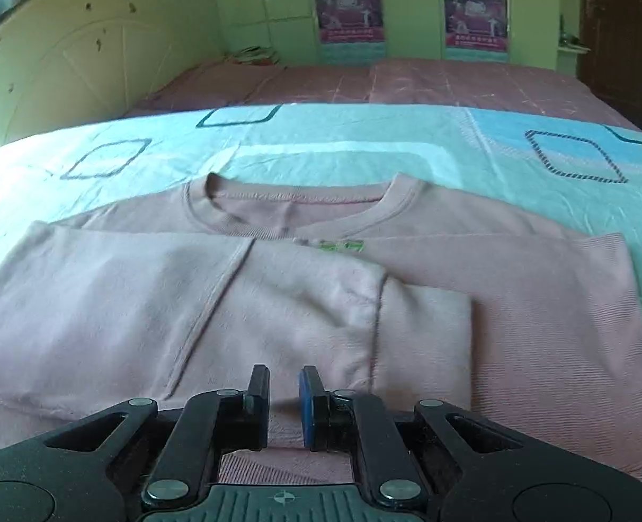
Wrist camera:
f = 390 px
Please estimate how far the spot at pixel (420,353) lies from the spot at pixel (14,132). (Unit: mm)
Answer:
Roughly 1224 millimetres.
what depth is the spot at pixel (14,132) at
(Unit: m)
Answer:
Around 0.853 metres.
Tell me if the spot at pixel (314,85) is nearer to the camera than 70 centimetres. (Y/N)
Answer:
N.
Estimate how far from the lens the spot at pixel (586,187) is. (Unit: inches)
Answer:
12.6 inches, roughly.
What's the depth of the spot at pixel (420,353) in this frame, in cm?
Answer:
Around 19.9 centimetres.
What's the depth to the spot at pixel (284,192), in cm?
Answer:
The spot at pixel (284,192) sits about 33.8 centimetres away.
